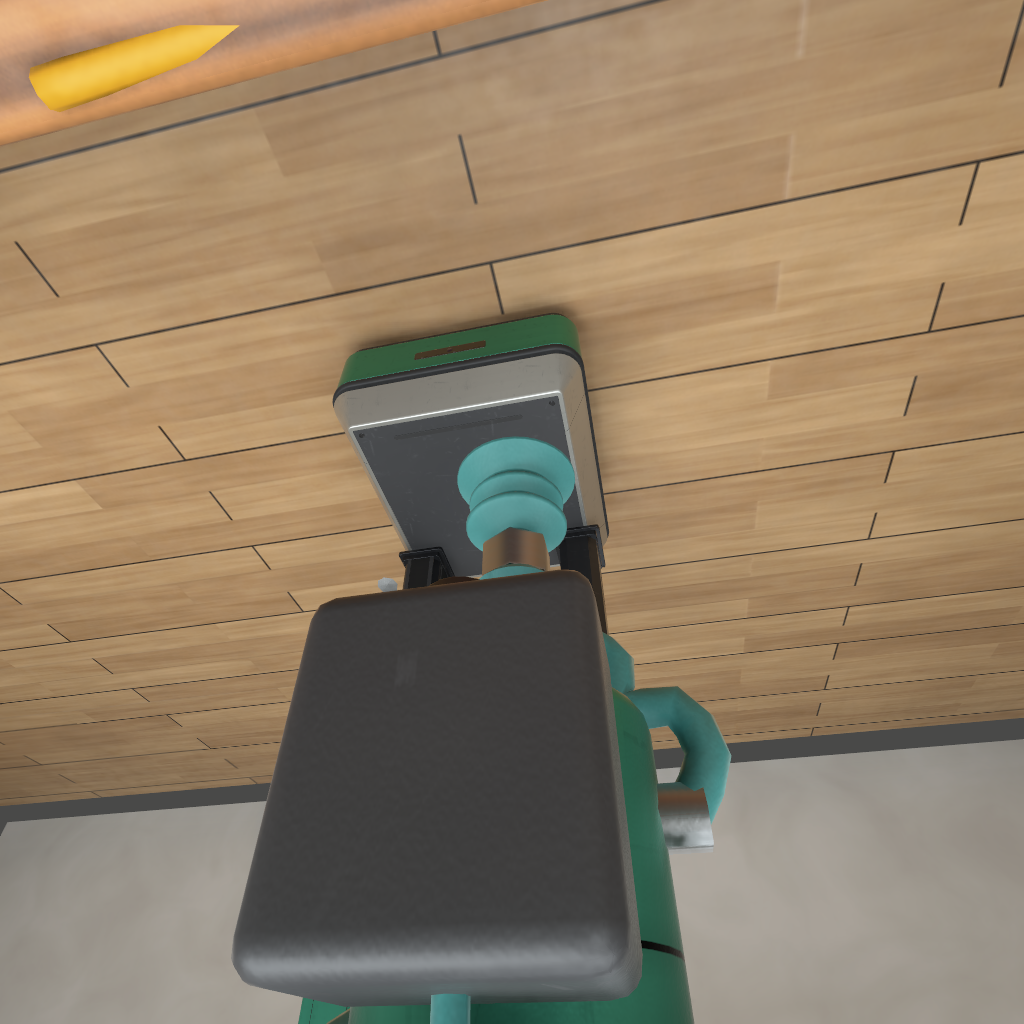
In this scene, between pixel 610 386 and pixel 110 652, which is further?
pixel 110 652

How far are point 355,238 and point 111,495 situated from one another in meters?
1.01

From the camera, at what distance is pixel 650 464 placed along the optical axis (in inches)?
62.06

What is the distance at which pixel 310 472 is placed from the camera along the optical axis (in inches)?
62.83

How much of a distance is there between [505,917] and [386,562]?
1.85m

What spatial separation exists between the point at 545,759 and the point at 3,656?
9.366 ft

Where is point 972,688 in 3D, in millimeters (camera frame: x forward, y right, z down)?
(2394, 1732, 664)

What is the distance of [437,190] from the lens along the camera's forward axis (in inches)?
43.78

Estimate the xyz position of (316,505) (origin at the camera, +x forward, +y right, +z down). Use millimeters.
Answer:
(1682, -517, -17)

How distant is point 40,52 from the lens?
1.040 ft

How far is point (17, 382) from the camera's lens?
1.40 meters

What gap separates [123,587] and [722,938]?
98.68 inches

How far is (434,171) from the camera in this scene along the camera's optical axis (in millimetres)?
1090

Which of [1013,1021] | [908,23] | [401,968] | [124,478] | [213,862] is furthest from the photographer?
[213,862]

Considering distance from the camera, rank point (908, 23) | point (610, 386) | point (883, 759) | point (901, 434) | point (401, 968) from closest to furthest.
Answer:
point (401, 968), point (908, 23), point (610, 386), point (901, 434), point (883, 759)

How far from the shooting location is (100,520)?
172.4 cm

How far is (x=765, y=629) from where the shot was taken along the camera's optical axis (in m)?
2.11

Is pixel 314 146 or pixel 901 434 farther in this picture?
pixel 901 434

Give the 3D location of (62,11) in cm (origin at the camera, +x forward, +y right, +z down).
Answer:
(30.5, -21.6, -24.0)

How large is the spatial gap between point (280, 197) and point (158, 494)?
895mm

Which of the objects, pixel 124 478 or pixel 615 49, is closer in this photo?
pixel 615 49

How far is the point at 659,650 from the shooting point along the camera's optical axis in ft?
7.22

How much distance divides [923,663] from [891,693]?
22.1 centimetres
